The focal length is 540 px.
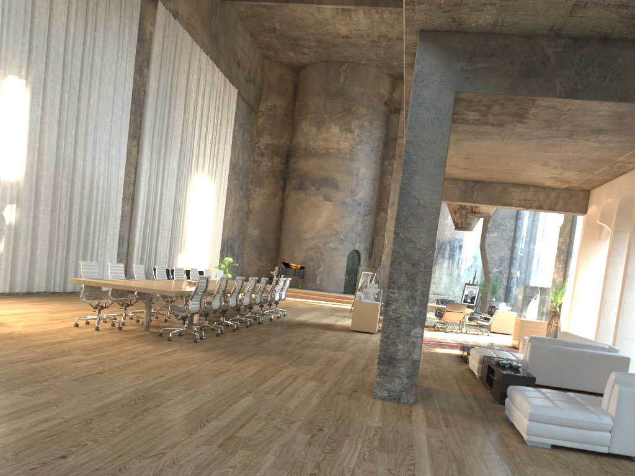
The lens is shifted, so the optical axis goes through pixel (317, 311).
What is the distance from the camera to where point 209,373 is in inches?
242

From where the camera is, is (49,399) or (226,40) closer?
(49,399)

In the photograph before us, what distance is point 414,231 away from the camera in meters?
5.69

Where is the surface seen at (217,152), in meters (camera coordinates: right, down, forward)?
(-4.06, -6.48, 22.21)

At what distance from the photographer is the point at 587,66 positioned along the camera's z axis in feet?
17.5

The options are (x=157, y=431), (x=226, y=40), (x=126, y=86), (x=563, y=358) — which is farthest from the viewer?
(x=226, y=40)

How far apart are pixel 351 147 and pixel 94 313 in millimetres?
19242

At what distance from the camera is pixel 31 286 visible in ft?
39.8

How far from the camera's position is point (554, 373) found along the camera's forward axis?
7.76 meters

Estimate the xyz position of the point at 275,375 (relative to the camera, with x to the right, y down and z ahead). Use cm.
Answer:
(-50, 76, 644)

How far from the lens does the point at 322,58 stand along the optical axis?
26427mm

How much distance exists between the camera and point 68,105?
41.5 feet

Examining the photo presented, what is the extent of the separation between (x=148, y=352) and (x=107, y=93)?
32.6 feet

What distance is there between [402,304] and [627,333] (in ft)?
20.8

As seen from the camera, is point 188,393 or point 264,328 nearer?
point 188,393

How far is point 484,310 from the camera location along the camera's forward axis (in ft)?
64.3

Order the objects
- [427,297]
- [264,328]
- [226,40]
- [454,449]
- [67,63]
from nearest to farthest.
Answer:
[454,449] < [427,297] < [264,328] < [67,63] < [226,40]

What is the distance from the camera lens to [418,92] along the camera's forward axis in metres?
5.61

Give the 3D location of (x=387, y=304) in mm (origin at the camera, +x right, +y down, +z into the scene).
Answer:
(746, -75, 5776)

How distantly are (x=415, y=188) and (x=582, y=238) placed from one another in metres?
8.70

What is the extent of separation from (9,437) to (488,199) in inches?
461

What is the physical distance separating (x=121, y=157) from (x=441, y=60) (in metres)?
11.8

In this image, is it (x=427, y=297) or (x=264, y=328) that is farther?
(x=264, y=328)
